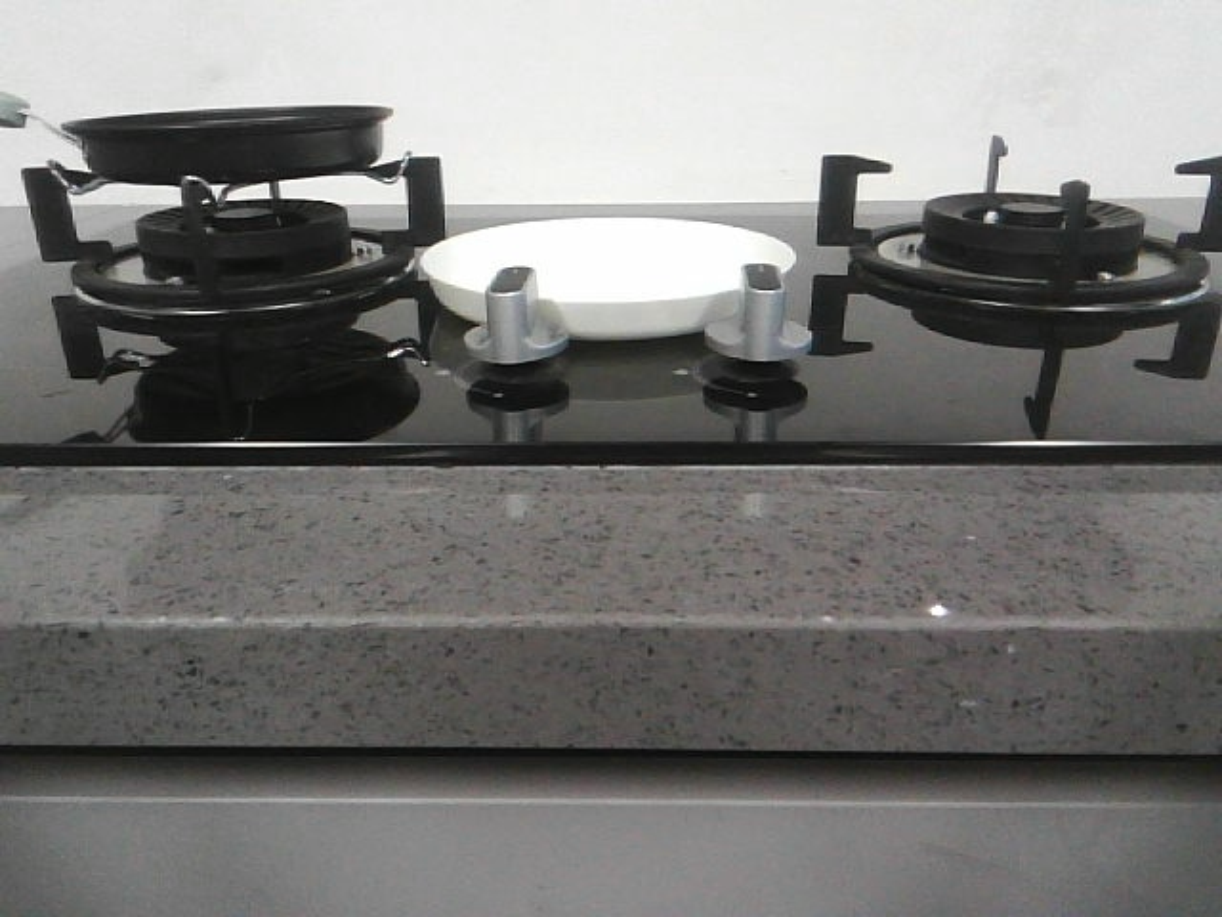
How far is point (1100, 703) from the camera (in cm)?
23.7
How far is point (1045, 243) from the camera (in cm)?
46.5
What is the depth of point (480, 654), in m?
0.24
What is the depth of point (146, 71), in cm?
75.9
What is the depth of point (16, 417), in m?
0.87
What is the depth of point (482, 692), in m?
0.24
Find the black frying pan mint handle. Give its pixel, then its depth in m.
(218, 140), 0.438 m
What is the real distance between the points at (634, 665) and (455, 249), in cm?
32.3
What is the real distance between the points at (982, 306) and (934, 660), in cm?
27.0
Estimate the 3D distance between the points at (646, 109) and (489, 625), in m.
0.62
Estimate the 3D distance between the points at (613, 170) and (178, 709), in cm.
62.3
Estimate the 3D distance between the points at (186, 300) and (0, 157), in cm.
48.5
